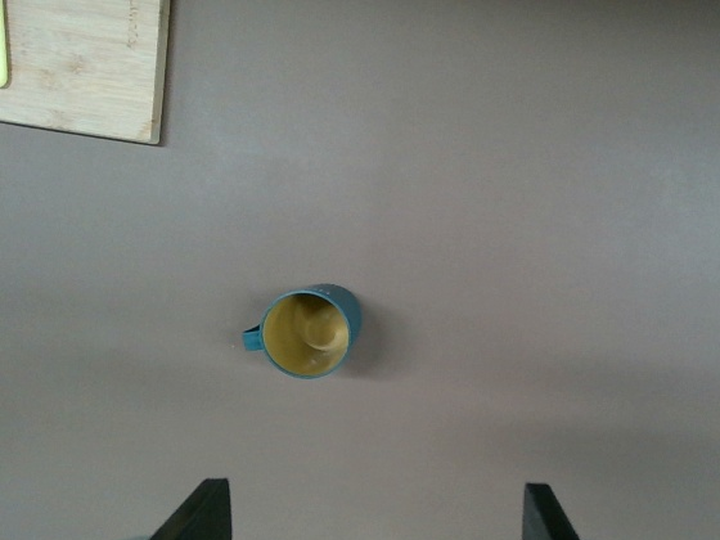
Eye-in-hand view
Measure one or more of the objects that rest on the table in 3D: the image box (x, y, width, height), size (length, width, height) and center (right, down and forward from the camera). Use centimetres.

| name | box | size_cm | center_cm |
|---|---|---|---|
| blue mug | [243, 284, 118, 95] | [9.1, 8.9, 8.9] | [-4.7, 5.4, 50.7] |

